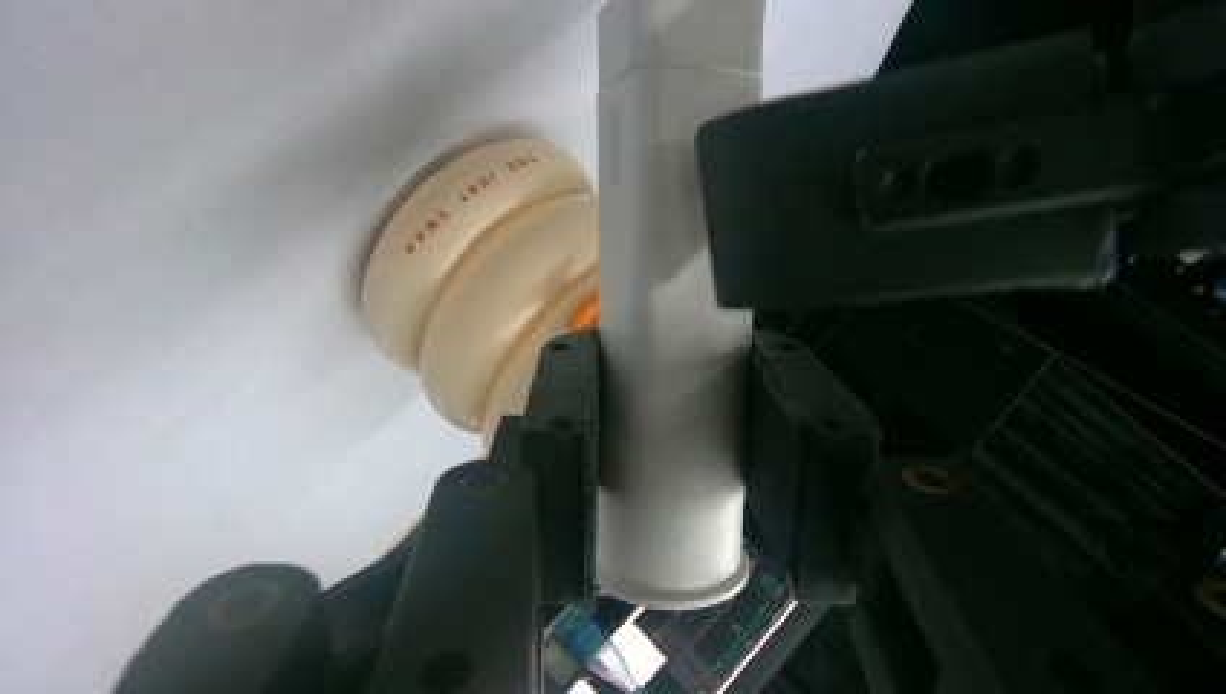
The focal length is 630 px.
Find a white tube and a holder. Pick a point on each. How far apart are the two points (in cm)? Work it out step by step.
White tube: pixel (675, 360), depth ≈ 8.3 cm
Holder: pixel (478, 290), depth ≈ 18.9 cm
Difference in the image plane ≈ 5.2 cm
Depth difference = 18.9 − 8.3 = 10.6 cm
Distance = √(difference in the image plane² + depth difference²) = √(5.2² + 10.6²) = 11.8 cm
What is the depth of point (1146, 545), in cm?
238.7
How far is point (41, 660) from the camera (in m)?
0.232
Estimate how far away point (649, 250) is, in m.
0.081
